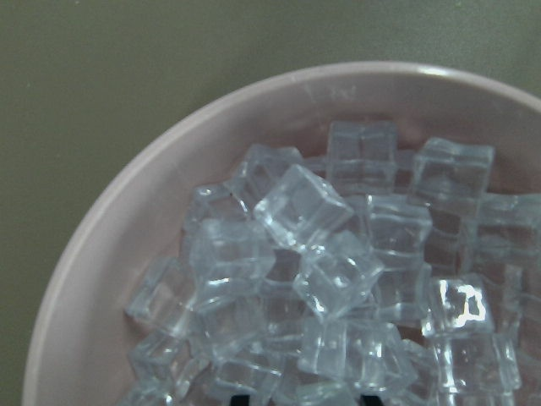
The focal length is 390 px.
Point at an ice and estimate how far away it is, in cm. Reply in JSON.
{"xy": [303, 209], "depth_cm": 13.6}
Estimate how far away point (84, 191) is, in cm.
21.1
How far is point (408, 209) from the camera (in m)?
0.14
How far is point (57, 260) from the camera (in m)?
0.21
